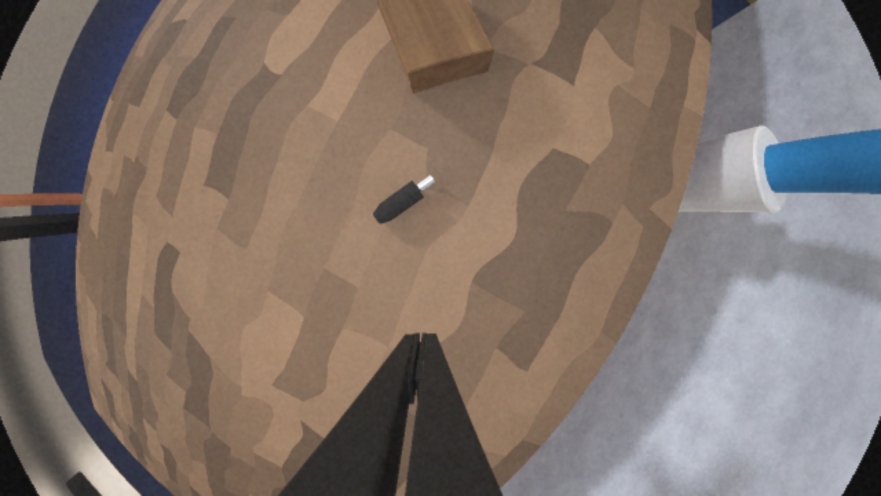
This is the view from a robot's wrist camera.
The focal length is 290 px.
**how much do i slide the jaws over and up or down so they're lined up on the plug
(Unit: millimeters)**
Aiming the tool tip at the plug without moving forward requires 15 millimetres left and 60 millimetres up.

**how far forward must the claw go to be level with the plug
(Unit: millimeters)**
The forward offset of the plug from the gripper's fingertips along the approach axis is 55 millimetres.

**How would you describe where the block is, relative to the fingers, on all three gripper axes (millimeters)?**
For the jaws to reach the block, they need to travel 6 millimetres right, 152 millimetres up and 41 millimetres forward.

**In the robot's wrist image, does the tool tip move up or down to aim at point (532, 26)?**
The gripper, to aim squarely at point (532, 26), must move in the image up.

